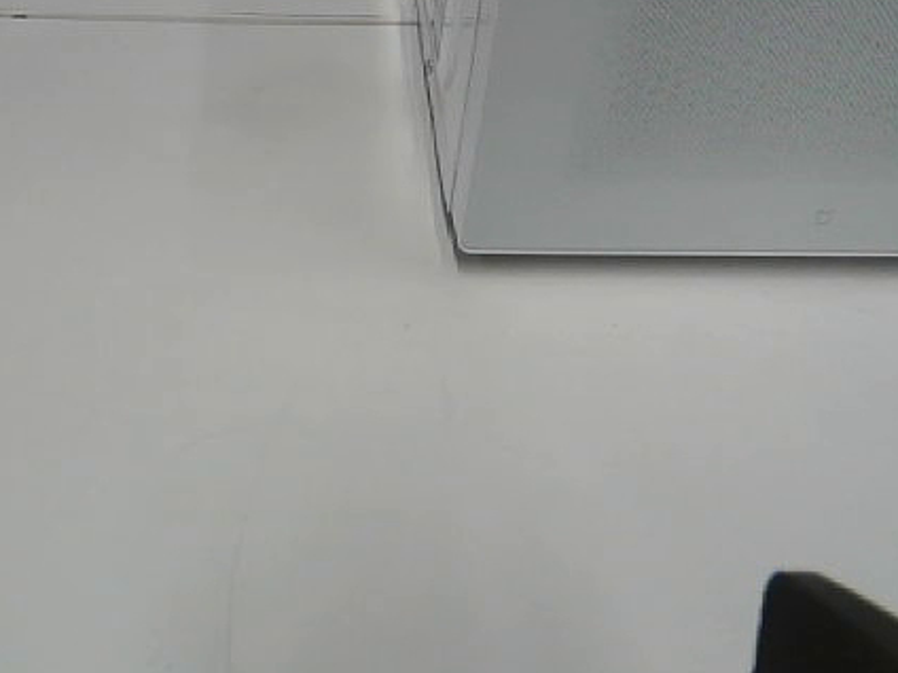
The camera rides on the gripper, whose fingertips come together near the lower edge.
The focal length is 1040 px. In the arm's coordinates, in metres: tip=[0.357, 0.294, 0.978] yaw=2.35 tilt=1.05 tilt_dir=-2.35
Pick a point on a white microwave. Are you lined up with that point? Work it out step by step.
White microwave: at (655, 85)
Going straight down, the gripper lands: below the image
Gap right in the image: about 0.140 m
Gap up in the image: about 0.328 m
Image right, in the arm's axes = (cos(yaw), sin(yaw)) = (cos(2.35), sin(2.35)) = (-0.703, 0.711)
Image up, in the arm's axes = (-sin(yaw), cos(yaw)) = (-0.711, -0.703)
Move = gap right * image right + gap up * image up = 0.140 * (-0.703, 0.711) + 0.328 * (-0.711, -0.703) = (-0.332, -0.131) m
New position = tip + move = (0.357, 0.294) + (-0.332, -0.131) = (0.025, 0.163) m
Distance to move = sqrt((-0.332)^2 + (-0.131)^2) = 0.357 m
Lined up (within 0.02 m)? 0.357 >= 0.02, so no
